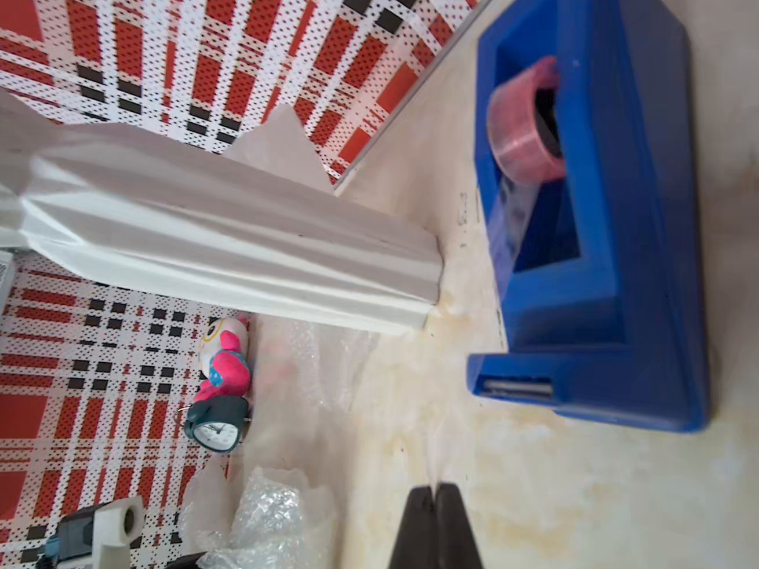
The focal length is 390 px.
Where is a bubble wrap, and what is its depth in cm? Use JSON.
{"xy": [273, 562], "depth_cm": 30.3}
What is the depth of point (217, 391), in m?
0.710
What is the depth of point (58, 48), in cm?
38.3
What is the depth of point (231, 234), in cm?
20.1
